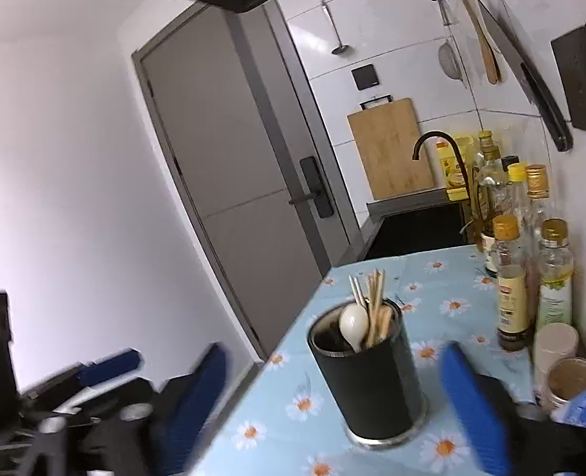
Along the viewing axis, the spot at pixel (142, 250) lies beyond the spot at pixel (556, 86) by one hundred thirty-one centimetres.
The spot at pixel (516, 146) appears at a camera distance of fifty-two centimetres.
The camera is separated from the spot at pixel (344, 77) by one hundred fifteen centimetres.
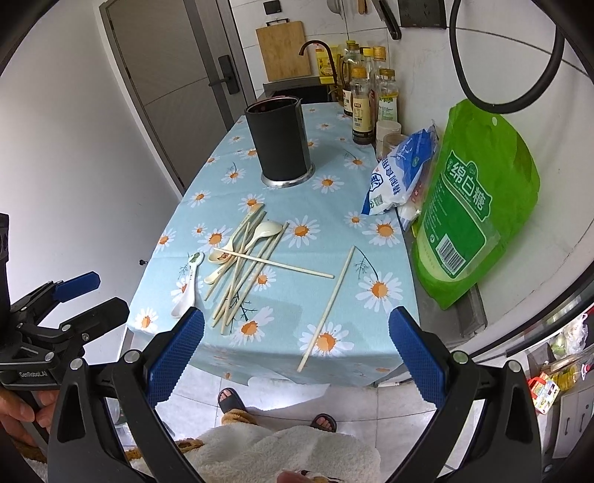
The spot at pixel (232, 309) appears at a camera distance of thirty centimetres.
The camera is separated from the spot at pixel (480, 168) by fifteen centimetres.
